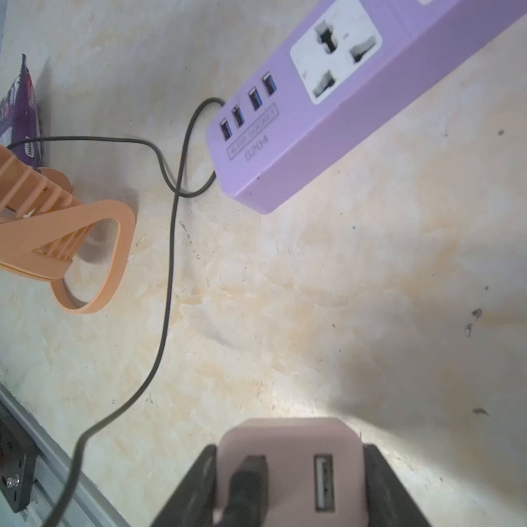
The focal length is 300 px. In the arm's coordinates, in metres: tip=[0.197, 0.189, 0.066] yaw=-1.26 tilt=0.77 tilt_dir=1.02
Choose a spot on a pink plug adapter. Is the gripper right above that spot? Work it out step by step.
Pink plug adapter: at (283, 438)
Spot straight below the gripper: (292, 444)
Error right in the image ≈ 0.007 m (measured in the arm's xy plane; from this camera angle, the point appears left of the landing spot)
Error up in the image ≈ 0.009 m
Image right, in the arm's axes = (cos(yaw), sin(yaw)) = (cos(-1.26), sin(-1.26)) = (0.306, -0.952)
Image up, in the arm's axes = (-sin(yaw), cos(yaw)) = (0.952, 0.306)
Move = error right × image right + error up × image up = 0.007 × (0.306, -0.952) + 0.009 × (0.952, 0.306) = (0.011, -0.004) m
New position = tip + move = (0.197, 0.189) + (0.011, -0.004) = (0.208, 0.185) m
Length of the move = √(0.011² + (-0.004)²) = 0.012 m
Lined up (within 0.02 m)? 0.012 < 0.02, so yes
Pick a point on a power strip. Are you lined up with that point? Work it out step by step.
Power strip: at (328, 118)
Spot straight below the gripper: (292, 444)
Error right in the image ≈ 0.004 m
Error up in the image ≈ 0.113 m
Image right, in the arm's axes = (cos(yaw), sin(yaw)) = (cos(-1.26), sin(-1.26)) = (0.306, -0.952)
Image up, in the arm's axes = (-sin(yaw), cos(yaw)) = (0.952, 0.306)
Move = error right × image right + error up × image up = 0.004 × (0.306, -0.952) + 0.113 × (0.952, 0.306) = (0.109, 0.031) m
New position = tip + move = (0.197, 0.189) + (0.109, 0.031) = (0.306, 0.220) m
Length of the move = √(0.109² + 0.031²) = 0.113 m
Lined up (within 0.02 m)? 0.113 ≥ 0.02, so no
